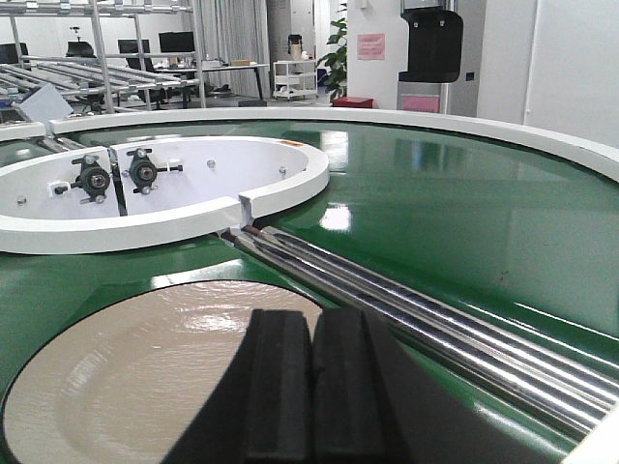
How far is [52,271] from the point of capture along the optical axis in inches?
22.22

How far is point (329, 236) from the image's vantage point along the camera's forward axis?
646mm

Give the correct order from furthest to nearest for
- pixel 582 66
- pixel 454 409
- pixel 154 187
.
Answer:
1. pixel 582 66
2. pixel 154 187
3. pixel 454 409

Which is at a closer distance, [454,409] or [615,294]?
[454,409]

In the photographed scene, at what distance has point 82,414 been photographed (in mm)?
317

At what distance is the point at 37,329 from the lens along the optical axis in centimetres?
44.9

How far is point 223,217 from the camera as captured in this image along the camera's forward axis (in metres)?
0.663

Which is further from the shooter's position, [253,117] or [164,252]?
[253,117]

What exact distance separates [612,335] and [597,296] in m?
0.070

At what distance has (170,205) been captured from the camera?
113.4 cm

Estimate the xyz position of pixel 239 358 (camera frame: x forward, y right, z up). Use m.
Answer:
(0.096, -0.014, -0.028)

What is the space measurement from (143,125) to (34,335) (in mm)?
1195

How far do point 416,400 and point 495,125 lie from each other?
4.015 ft

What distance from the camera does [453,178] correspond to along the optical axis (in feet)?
2.880

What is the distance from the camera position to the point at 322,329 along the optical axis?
10.5 cm

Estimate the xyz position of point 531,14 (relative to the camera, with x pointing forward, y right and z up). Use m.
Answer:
(2.796, 1.289, 1.183)

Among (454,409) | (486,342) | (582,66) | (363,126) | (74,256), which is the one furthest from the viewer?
(582,66)

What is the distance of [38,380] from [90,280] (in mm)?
225

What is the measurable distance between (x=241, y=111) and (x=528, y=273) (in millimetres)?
1234

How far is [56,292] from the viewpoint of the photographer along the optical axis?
51.6 cm

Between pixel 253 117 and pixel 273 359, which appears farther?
pixel 253 117

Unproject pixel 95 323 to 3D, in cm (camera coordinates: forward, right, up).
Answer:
(38.8, -17.2, -8.5)

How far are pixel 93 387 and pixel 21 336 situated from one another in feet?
0.477
